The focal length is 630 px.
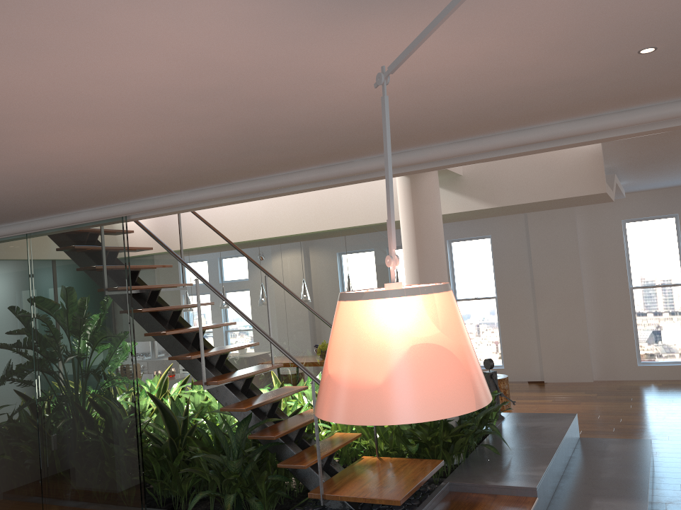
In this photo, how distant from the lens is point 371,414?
1.11 m

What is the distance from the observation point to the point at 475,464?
4476 mm

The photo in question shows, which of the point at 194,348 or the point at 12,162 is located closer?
the point at 12,162

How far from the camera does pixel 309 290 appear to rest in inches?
246

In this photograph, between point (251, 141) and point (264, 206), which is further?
point (264, 206)

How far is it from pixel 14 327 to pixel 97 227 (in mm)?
1076

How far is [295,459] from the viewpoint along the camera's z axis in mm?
3844

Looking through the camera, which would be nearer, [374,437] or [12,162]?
[12,162]

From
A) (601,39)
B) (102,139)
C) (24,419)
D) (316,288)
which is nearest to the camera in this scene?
(601,39)

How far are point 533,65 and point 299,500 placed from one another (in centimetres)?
322

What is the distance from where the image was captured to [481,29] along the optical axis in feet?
5.32

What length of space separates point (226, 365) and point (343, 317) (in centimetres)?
347

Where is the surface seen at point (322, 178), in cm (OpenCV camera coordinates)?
(-9, -40, 326)

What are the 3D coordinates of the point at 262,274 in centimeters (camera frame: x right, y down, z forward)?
(-80, 20, 650)

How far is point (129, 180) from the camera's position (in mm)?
3193

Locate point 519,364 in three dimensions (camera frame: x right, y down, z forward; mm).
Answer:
(2799, 1718, 9809)

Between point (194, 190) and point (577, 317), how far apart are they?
7.26 meters

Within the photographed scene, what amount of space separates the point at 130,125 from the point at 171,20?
89cm

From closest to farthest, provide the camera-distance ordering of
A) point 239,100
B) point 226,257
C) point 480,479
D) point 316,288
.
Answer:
1. point 239,100
2. point 480,479
3. point 316,288
4. point 226,257

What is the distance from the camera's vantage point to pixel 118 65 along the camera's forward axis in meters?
1.66

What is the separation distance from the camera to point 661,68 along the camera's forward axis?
208 cm

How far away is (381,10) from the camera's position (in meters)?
1.46

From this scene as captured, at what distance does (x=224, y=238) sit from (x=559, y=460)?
305 centimetres
